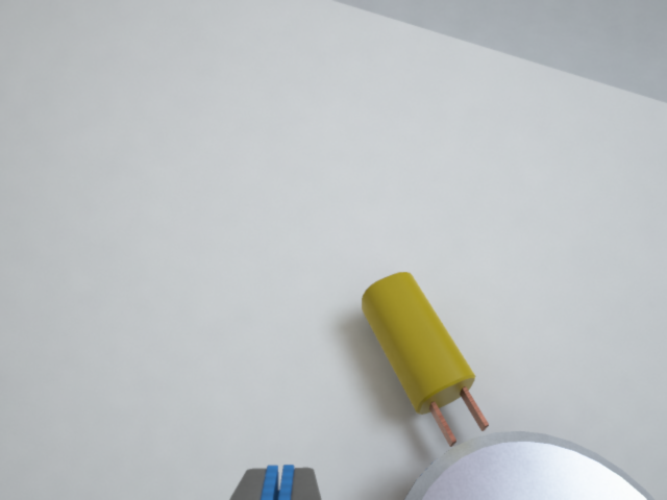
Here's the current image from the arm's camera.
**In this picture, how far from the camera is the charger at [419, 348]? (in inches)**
6.8

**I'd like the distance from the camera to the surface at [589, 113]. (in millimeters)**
275

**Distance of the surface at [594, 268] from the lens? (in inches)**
8.6

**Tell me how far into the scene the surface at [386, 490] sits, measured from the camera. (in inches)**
6.8

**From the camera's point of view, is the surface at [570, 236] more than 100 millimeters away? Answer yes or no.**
Yes.

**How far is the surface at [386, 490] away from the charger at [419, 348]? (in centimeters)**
5.1

